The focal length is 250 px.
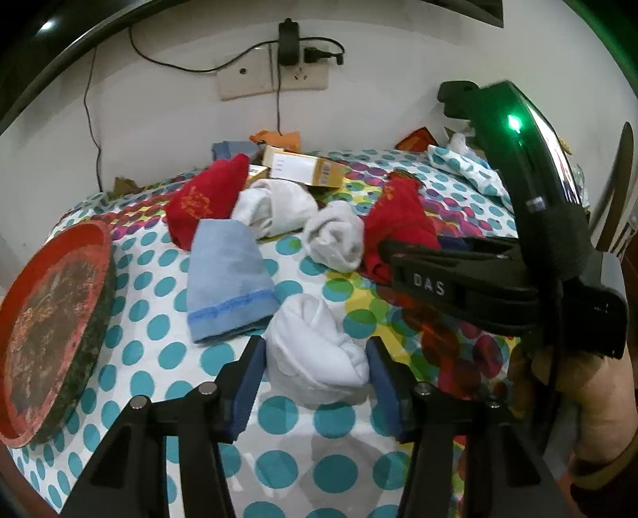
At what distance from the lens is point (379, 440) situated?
0.12 metres

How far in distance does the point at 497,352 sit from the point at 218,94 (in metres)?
0.47

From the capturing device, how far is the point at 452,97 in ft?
0.92

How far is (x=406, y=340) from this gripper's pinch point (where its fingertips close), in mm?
70

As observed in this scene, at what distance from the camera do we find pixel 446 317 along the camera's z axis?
0.549ft

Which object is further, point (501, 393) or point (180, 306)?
point (180, 306)

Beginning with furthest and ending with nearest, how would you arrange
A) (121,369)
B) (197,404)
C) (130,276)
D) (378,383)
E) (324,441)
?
(130,276) → (121,369) → (324,441) → (378,383) → (197,404)

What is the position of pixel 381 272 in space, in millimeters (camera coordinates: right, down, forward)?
(53, -2, 190)

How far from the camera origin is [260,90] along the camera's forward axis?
292 millimetres

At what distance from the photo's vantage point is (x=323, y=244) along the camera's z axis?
179 millimetres

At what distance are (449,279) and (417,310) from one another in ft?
0.29

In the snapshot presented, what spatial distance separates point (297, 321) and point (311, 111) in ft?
1.20

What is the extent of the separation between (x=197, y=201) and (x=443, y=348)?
0.781 ft

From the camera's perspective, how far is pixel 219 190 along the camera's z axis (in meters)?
0.21

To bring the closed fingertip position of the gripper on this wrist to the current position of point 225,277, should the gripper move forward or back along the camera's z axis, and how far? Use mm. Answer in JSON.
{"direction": "forward", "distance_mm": 30}

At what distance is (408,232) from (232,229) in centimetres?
13.5

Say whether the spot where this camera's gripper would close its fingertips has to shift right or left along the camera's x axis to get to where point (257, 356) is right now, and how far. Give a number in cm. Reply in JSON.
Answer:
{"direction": "left", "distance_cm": 2.5}

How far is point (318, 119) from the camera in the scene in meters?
0.35

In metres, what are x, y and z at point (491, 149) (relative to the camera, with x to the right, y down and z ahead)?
(0.070, -0.050, 0.069)

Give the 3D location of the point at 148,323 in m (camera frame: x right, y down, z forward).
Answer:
(-0.141, 0.041, 0.169)

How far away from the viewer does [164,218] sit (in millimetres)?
272

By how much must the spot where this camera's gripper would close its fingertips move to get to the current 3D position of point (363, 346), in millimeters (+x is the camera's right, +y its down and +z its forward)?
(32, 13, 27)

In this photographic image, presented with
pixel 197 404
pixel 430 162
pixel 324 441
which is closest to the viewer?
pixel 197 404

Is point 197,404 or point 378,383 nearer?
point 197,404

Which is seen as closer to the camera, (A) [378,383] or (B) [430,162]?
(A) [378,383]

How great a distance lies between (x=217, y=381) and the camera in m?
0.08
